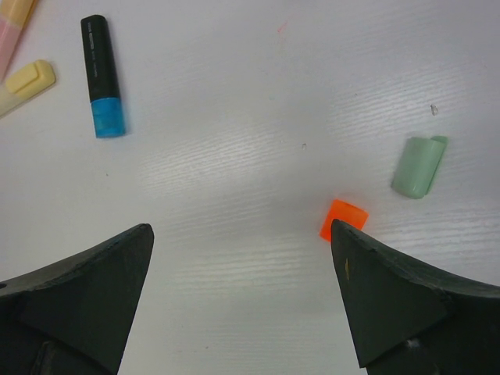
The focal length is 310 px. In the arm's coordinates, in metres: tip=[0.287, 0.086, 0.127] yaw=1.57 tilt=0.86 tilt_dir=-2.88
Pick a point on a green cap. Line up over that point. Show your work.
Green cap: at (423, 154)
Where the gripper would land: (283, 206)
Gap right in the picture ≈ 0.097 m
Gap up in the picture ≈ 0.038 m
Picture right, in the arm's axes = (cos(yaw), sin(yaw)) = (cos(1.57), sin(1.57)) = (0.001, 1.000)
Picture up, in the arm's axes = (-sin(yaw), cos(yaw)) = (-1.000, 0.001)
Move = gap right · picture right + gap up · picture up = 0.097 · (0.001, 1.000) + 0.038 · (-1.000, 0.001) = (-0.038, 0.097) m
New position = tip + move = (0.287, 0.086) + (-0.038, 0.097) = (0.249, 0.183) m
Distance to move = √((-0.038)² + 0.097²) = 0.104 m
Lined up before the move (within 0.02 m)? 0.104 ≥ 0.02, so no
